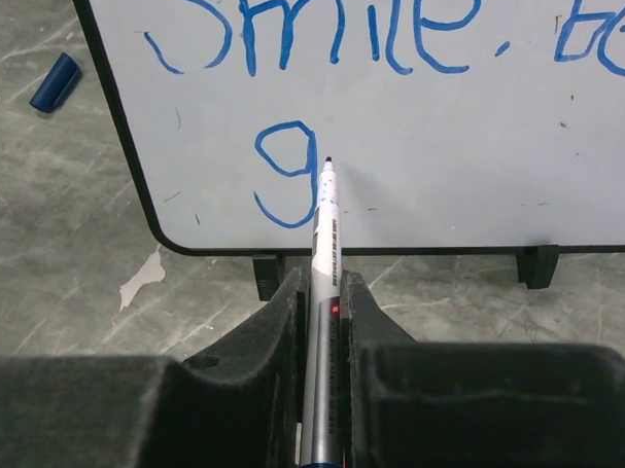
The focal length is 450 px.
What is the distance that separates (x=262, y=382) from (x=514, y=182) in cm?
19.4

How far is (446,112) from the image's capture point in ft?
0.652

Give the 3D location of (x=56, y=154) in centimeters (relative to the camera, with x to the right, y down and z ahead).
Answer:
(-16.7, -5.2, 30.3)

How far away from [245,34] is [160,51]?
0.037 metres

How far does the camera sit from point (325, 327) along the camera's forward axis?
12.7 cm

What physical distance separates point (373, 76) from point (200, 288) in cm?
16.4

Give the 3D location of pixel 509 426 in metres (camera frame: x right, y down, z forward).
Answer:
(0.015, 0.015, 0.034)

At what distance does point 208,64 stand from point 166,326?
6.17 inches

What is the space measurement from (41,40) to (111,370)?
369 mm

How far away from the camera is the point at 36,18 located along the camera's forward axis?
331 mm

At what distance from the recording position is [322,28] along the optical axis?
0.584ft

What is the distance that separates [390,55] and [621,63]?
100 mm

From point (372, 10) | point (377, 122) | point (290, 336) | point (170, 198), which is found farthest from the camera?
point (170, 198)

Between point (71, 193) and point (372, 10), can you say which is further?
point (71, 193)

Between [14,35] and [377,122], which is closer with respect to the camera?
[377,122]

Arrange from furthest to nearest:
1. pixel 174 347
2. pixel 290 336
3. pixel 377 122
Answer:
pixel 174 347
pixel 377 122
pixel 290 336

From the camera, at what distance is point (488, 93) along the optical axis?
19.2 cm

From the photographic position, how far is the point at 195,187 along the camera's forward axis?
23.3 cm

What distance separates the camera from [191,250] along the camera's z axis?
0.852 feet

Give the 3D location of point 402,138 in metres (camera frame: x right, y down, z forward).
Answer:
(0.043, -0.045, 0.208)

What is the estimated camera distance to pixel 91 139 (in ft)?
1.002

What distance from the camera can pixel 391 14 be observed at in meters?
0.173

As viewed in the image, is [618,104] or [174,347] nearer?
[618,104]
